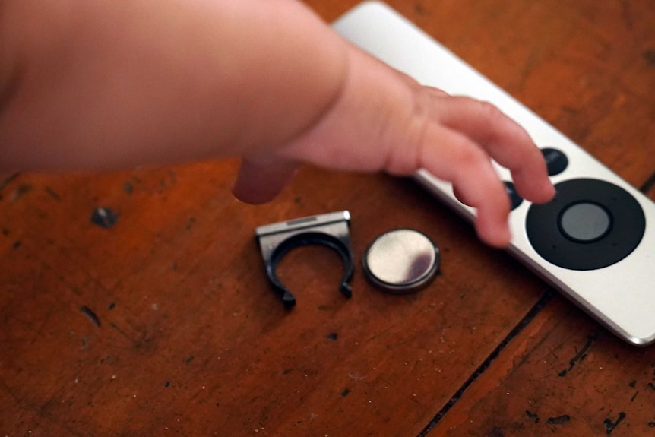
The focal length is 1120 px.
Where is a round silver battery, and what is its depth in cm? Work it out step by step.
Pixel: (401, 261)
Edge pixels: (364, 267), (438, 254)
Span in the image = √((438 - 364)² + (267 - 254)²) = 75 px
True span ≈ 2.0 cm
Depth = focal length × true span / span in the image = 1120 × 2.0 / 75 = 29.9 cm
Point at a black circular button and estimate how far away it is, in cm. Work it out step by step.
Pixel: (585, 224)
Edge pixels: (527, 232), (644, 218)
Span in the image = √((644 - 527)² + (232 - 218)²) = 118 px
True span ≈ 3.0 cm
Depth = focal length × true span / span in the image = 1120 × 3.0 / 118 = 28.5 cm
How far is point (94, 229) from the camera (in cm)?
30.8
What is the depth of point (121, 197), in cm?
31.4
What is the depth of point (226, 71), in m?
0.232
